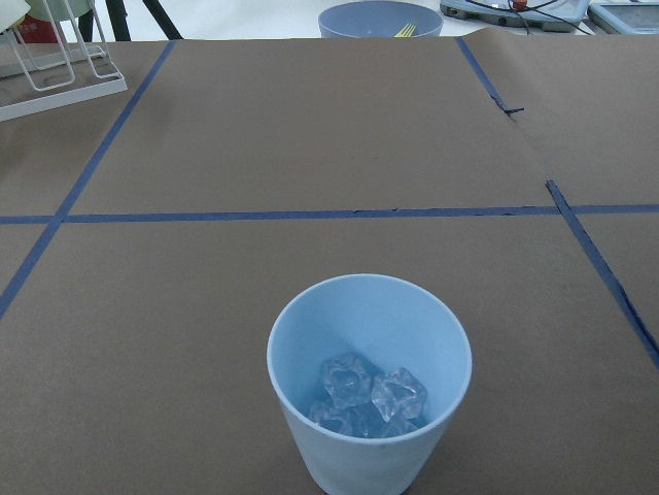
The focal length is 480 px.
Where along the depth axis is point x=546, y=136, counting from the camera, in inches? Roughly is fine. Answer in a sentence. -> Relative to the camera, point x=546, y=136 sits at a depth of 18 in.
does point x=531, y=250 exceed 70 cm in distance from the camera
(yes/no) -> No.
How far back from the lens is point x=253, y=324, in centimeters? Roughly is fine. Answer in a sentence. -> The camera sees point x=253, y=324 at a depth of 30 cm.
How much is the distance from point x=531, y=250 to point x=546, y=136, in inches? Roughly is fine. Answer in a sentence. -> Point x=531, y=250 and point x=546, y=136 sit about 7 in from each other.
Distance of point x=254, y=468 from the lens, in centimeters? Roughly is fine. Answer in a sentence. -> Relative to the camera, point x=254, y=468 sits at a depth of 23 cm.
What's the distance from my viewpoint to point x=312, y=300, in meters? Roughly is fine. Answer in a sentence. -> From where the picture was taken, point x=312, y=300 is about 0.21 m away.
